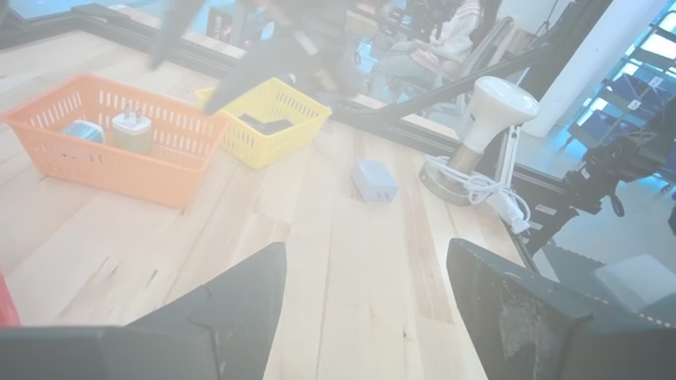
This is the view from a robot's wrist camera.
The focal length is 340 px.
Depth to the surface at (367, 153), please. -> It's roughly 553 mm from the lens.
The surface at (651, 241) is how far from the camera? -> Roughly 3054 mm.
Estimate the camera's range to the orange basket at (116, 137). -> 336 mm, roughly.
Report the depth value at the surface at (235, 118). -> Maybe 380 mm.
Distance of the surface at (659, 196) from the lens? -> That's 4239 mm.
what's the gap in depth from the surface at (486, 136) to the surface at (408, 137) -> Looks like 133 mm.
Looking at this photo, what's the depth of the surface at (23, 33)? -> 448 mm, roughly.
